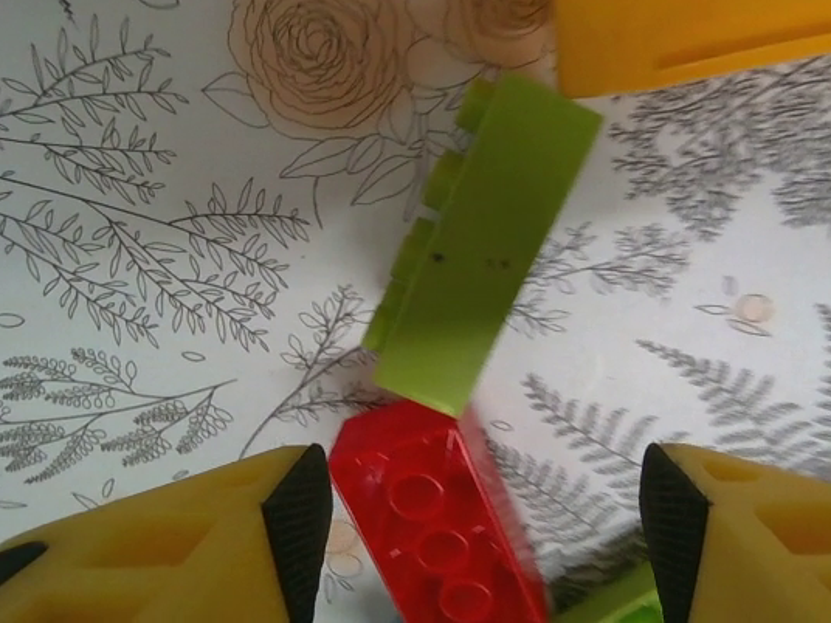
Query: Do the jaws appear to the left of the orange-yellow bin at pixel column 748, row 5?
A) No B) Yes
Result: B
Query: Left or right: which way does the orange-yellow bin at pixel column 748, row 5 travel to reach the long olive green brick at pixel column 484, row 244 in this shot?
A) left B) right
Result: A
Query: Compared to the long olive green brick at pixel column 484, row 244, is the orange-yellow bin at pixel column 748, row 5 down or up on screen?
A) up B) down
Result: A
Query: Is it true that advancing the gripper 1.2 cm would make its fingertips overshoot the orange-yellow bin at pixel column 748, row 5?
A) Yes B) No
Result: B
